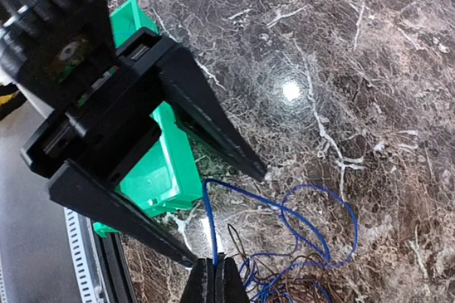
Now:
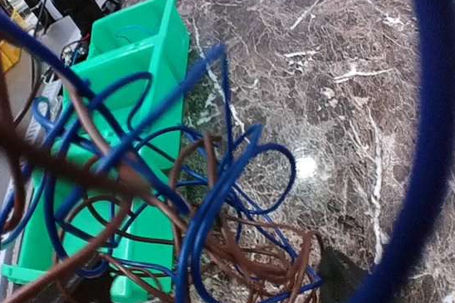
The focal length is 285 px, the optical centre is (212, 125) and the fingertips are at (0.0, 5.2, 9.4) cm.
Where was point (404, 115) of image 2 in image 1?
[320, 37]
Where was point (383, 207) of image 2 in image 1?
[317, 100]
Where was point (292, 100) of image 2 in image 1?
[242, 49]
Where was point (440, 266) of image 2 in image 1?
[365, 127]
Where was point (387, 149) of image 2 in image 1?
[311, 63]
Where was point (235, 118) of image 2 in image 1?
[208, 73]
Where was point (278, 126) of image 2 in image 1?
[237, 70]
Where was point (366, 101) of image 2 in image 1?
[291, 35]
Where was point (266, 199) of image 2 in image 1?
[243, 118]
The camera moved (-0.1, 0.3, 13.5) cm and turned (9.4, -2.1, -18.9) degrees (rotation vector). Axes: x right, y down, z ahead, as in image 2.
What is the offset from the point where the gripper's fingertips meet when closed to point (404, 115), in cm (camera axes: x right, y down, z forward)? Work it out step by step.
Same point in image 1: (320, 37)
Lens distortion: too large to triangulate
Depth by eye ≈ 23.0 cm
Right of the camera ≈ 18.3 cm
Down from the camera ≈ -0.9 cm
From the fingertips = (right, down, depth) − fingertips = (18.3, -0.9, 23.0) − (0.0, 5.2, 9.4) = (18.3, -6.1, 13.6) cm
Is that point where the fingertips would close? no
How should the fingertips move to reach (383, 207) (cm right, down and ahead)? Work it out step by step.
Same point in image 1: (317, 100)
Lens distortion: too large to triangulate
Depth by eye ≈ 19.3 cm
Right of the camera ≈ 13.6 cm
Down from the camera ≈ 6.6 cm
From the fingertips = (right, down, depth) − fingertips = (13.6, 6.6, 19.3) − (0.0, 5.2, 9.4) = (13.6, 1.4, 9.9) cm
Is that point where the fingertips would close? no
